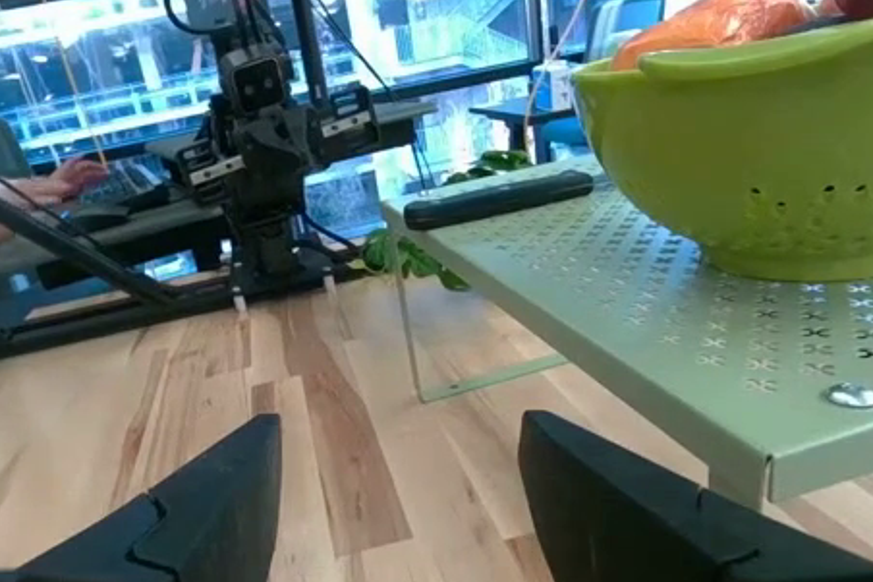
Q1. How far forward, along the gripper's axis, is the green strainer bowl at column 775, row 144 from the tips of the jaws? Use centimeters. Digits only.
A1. 6.1

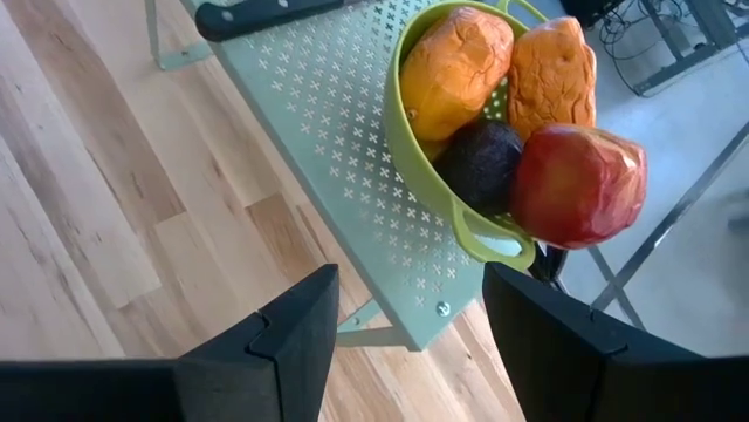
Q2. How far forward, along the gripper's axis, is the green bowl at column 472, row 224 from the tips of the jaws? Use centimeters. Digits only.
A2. 7.7

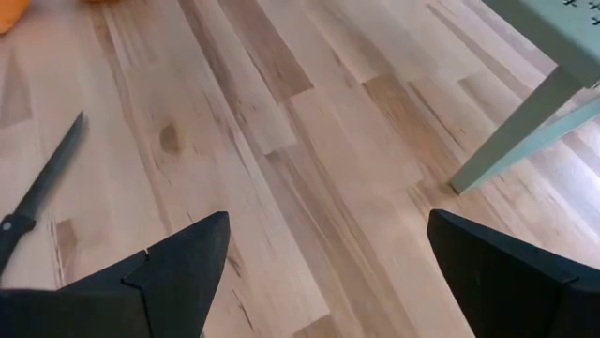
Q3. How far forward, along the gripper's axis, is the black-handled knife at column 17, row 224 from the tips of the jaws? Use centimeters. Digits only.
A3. 12.0

